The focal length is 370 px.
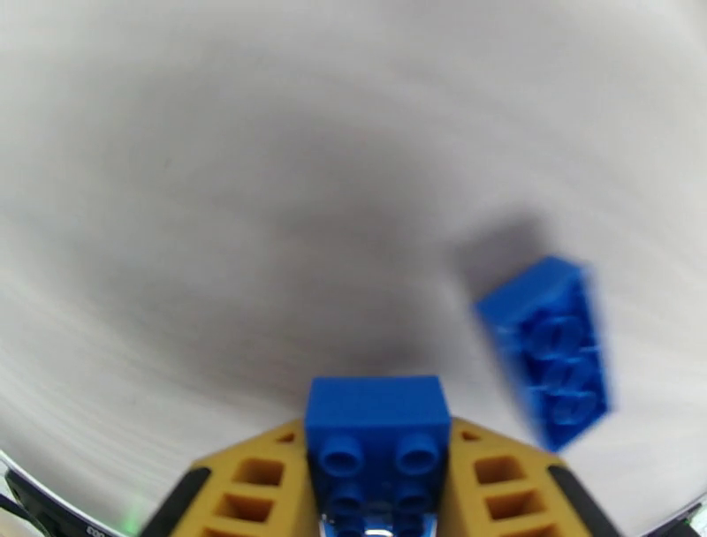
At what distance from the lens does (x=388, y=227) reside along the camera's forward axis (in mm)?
101

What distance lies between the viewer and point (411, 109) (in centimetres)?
9.5

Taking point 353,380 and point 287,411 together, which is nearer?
point 353,380

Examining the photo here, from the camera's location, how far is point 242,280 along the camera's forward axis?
98 mm

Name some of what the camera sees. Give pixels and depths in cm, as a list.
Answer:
- small blue brick (376,433): 6.9 cm
- longer blue brick (549,350): 9.4 cm

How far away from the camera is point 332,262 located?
0.101m

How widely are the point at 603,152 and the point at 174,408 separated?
0.173 meters

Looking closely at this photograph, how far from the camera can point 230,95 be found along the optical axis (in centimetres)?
8.8

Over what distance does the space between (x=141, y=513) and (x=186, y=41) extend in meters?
0.196

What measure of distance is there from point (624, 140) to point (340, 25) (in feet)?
0.352

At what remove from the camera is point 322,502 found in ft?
0.233

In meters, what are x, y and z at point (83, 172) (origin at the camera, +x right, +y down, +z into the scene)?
(-0.089, -0.026, 0.084)

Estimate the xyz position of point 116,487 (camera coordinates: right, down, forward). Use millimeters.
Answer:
(-117, 106, 107)

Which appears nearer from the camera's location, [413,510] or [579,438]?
[413,510]

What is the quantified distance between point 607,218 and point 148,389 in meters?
0.172

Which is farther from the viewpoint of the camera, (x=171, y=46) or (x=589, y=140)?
(x=589, y=140)

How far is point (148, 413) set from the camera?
0.102 m

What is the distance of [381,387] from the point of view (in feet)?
0.268
